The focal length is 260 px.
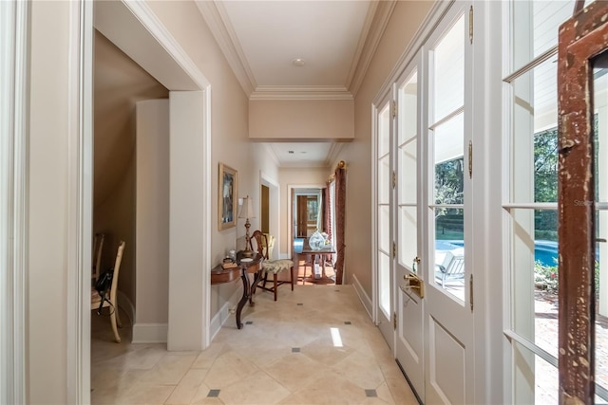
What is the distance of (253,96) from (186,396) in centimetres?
353

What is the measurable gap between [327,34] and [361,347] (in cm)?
297

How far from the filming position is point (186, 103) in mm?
2264

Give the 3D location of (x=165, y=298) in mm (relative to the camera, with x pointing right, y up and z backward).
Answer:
(-1294, -899, -2439)

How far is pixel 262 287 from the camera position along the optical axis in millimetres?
3807

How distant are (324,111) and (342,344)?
3.02m

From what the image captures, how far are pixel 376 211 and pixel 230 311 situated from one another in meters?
1.94

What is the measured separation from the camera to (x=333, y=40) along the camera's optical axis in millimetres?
2668

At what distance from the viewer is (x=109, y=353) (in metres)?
2.25

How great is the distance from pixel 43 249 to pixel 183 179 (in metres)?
1.43

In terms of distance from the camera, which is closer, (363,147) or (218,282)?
(218,282)

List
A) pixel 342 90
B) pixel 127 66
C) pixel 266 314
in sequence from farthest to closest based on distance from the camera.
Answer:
1. pixel 342 90
2. pixel 266 314
3. pixel 127 66

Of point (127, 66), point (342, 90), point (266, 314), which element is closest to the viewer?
point (127, 66)

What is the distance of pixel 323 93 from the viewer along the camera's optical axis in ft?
12.4

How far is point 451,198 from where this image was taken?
1.33 m

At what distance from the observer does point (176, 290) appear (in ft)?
7.42

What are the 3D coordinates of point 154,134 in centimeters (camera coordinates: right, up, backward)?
(-140, 64, -244)

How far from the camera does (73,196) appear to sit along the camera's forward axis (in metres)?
0.95

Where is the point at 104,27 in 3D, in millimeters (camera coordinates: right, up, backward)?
(-1076, 950, -1408)

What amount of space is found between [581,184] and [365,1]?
7.56 feet

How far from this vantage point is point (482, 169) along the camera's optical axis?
1.04 meters

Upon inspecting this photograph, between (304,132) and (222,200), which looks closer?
(222,200)

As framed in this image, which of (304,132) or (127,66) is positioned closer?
(127,66)
